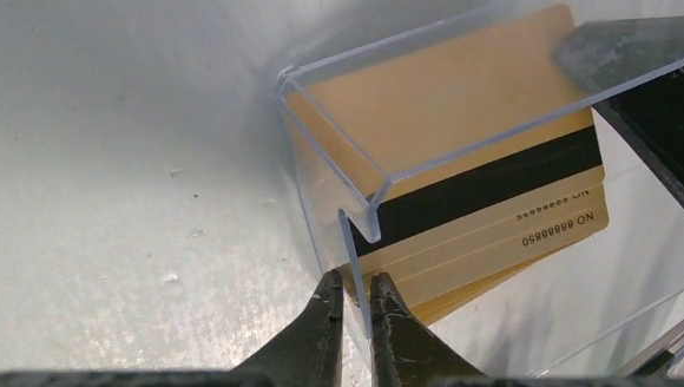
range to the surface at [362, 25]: 14.5 centimeters
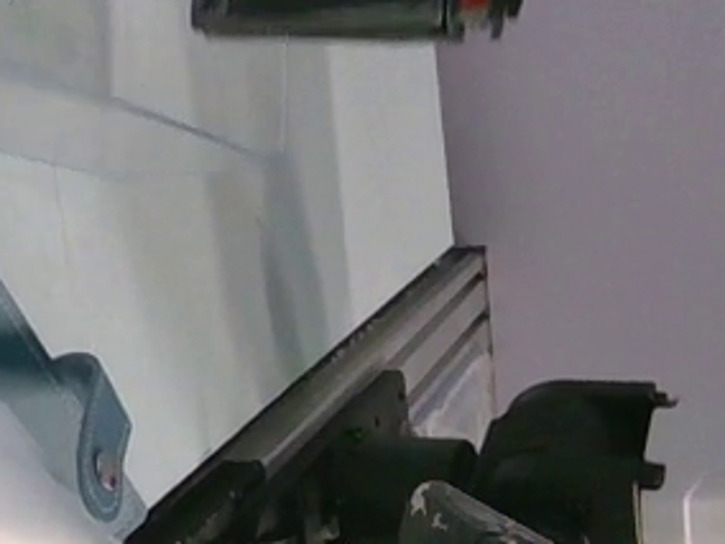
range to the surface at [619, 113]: 77.0 centimeters
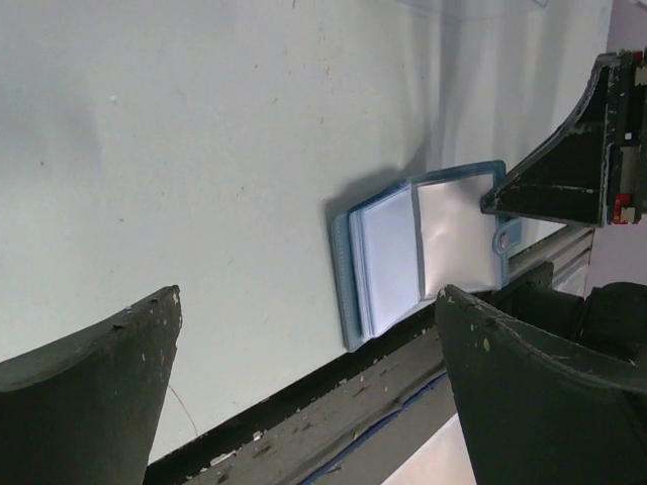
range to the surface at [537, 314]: 48.0 centimeters
